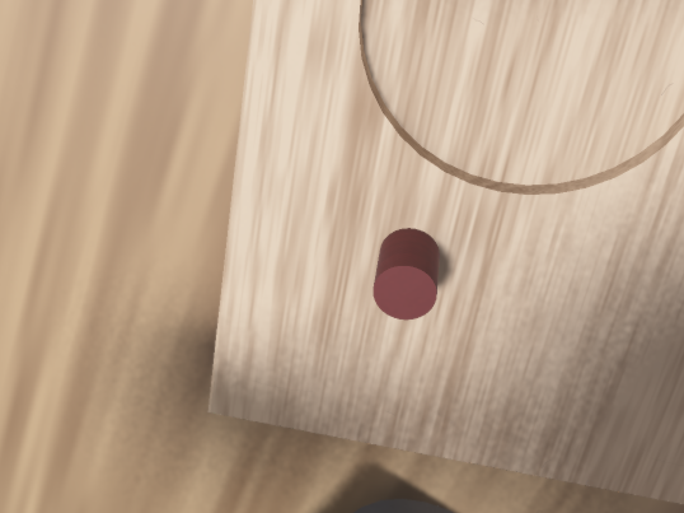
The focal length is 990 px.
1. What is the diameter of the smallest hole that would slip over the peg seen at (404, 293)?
0.01 metres
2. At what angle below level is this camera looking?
58 degrees
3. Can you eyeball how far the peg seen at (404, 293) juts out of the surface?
0.01 metres
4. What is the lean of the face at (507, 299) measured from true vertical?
90 degrees
